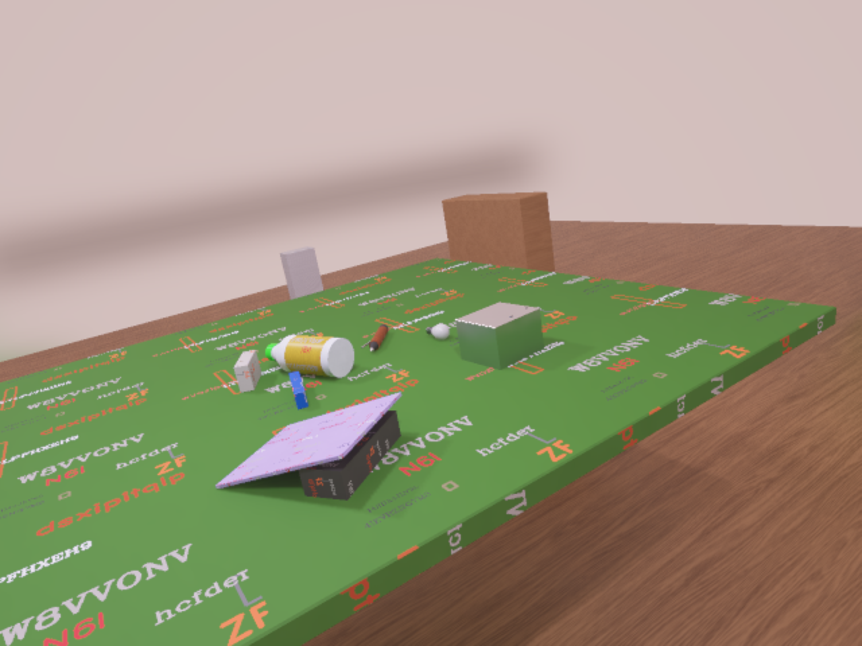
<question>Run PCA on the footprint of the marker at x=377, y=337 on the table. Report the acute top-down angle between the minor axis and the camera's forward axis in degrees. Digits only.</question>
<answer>84</answer>
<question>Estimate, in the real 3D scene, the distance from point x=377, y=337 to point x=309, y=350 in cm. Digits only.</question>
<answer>16.0</answer>
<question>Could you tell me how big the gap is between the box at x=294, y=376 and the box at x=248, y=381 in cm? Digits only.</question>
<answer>7.0</answer>
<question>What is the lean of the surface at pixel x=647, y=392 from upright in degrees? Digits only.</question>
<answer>90</answer>
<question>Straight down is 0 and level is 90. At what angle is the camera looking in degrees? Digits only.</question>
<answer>73</answer>
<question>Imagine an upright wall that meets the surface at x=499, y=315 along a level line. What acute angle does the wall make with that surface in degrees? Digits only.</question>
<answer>90</answer>
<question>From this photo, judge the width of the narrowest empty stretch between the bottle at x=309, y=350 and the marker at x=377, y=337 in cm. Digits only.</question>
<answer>5.7</answer>
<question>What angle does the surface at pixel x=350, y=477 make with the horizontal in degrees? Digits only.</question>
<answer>90</answer>
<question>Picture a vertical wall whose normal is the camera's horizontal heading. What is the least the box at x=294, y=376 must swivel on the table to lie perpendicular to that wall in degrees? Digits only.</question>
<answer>15</answer>
